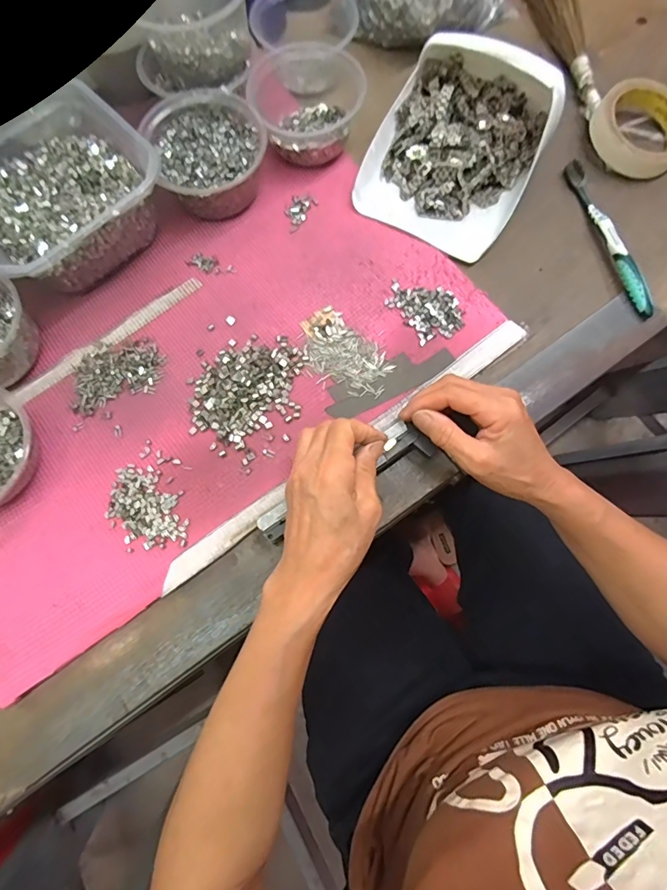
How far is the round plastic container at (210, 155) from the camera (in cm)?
44.7
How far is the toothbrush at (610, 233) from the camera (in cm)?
43.7
